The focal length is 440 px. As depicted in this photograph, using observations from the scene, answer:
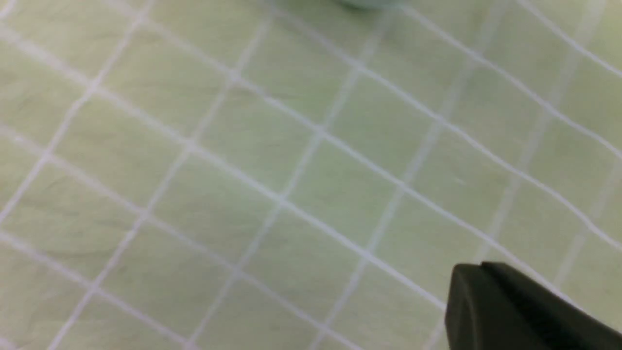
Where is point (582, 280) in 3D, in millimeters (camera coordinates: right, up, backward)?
(140, -52, -236)

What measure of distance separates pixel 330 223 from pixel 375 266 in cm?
3.1

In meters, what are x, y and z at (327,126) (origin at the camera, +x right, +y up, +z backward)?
(0.004, 0.029, -0.222)

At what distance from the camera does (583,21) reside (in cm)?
24.9

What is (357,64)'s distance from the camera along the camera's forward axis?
0.227 m

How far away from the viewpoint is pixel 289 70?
222 millimetres

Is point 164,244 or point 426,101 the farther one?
point 426,101

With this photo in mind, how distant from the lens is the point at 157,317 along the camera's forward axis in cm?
20.3

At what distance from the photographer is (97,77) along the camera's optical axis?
208mm

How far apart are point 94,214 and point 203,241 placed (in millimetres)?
50

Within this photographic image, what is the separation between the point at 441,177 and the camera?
0.229 meters

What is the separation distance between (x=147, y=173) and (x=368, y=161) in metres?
0.107

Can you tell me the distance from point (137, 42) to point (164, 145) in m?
0.051

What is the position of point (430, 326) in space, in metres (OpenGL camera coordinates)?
(0.055, -0.072, -0.222)

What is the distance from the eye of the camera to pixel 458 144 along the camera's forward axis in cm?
23.2

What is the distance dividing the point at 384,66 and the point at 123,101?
12.9 centimetres

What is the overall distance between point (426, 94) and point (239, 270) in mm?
131

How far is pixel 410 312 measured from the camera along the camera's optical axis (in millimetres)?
221

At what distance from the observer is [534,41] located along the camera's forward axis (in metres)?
0.243
